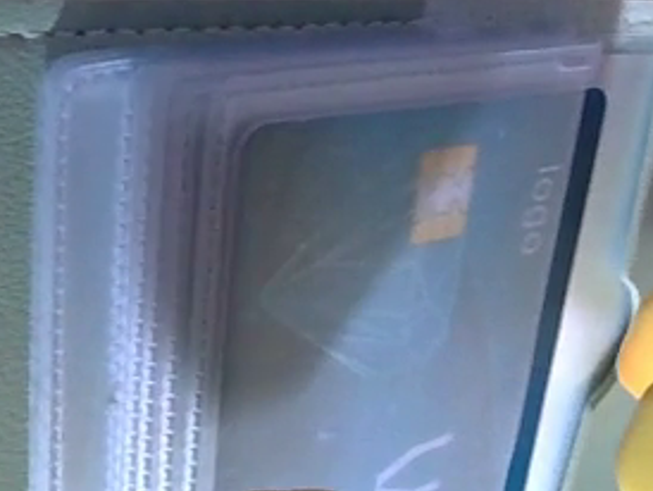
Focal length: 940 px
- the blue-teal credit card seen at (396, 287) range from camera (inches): 4.4
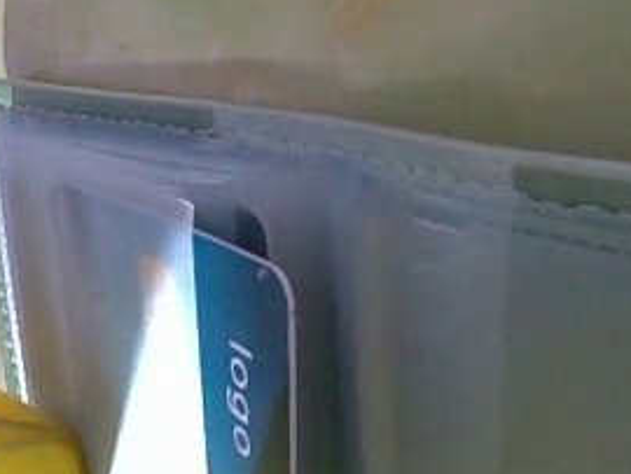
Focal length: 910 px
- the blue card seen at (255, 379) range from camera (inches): 3.8
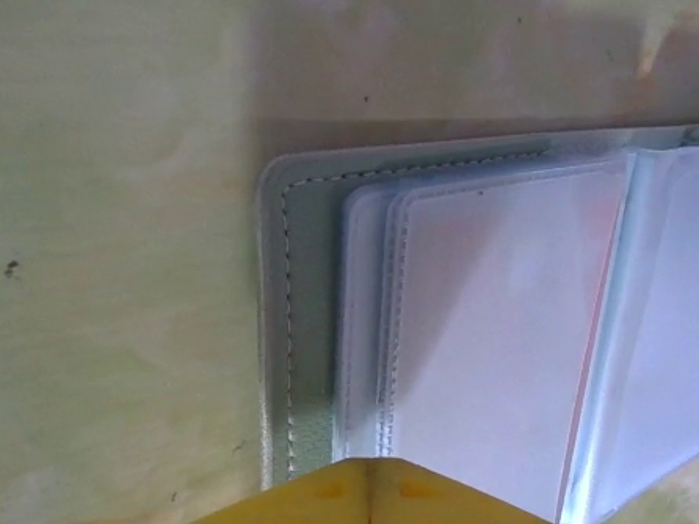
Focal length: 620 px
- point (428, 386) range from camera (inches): 4.1
